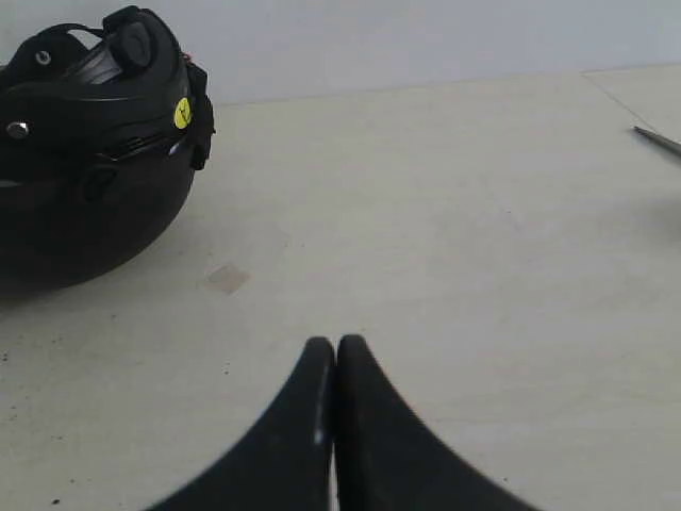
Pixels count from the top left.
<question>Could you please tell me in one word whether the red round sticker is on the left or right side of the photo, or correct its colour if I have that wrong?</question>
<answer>Yellow</answer>
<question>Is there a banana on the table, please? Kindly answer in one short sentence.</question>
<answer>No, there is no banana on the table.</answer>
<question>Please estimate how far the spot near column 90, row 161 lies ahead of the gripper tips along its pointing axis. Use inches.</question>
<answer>7.6 in</answer>
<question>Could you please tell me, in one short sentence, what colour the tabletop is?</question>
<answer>The tabletop is a pale beige.</answer>
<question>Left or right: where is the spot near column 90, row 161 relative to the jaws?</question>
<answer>Left</answer>
